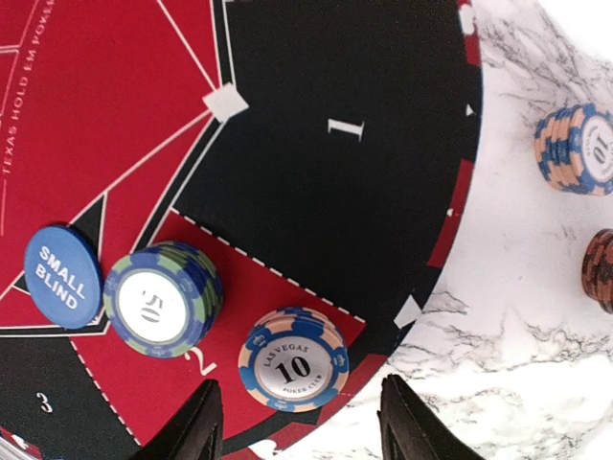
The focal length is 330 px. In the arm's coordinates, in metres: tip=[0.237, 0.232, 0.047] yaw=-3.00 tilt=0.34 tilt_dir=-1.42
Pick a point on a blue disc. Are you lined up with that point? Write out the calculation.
Blue disc: pixel (62, 267)
Going straight down, the gripper lands at: (301, 367)
Gap right in the picture ≈ -0.106 m
Gap up in the picture ≈ 0.032 m
Picture right, in the arm's axes = (cos(yaw), sin(yaw)) = (cos(-3.00), sin(-3.00)) = (-0.990, -0.141)
Picture up, in the arm's axes = (-sin(yaw), cos(yaw)) = (0.141, -0.990)
Move = gap right * picture right + gap up * picture up = -0.106 * (-0.990, -0.141) + 0.032 * (0.141, -0.990) = (0.109, -0.017) m
Goal = tip + move = (0.237, 0.232) + (0.109, -0.017) = (0.346, 0.215) m
Length of the move = sqrt(0.109^2 + (-0.017)^2) = 0.110 m
Lined up (within 0.02 m)? 0.110 >= 0.02, so no
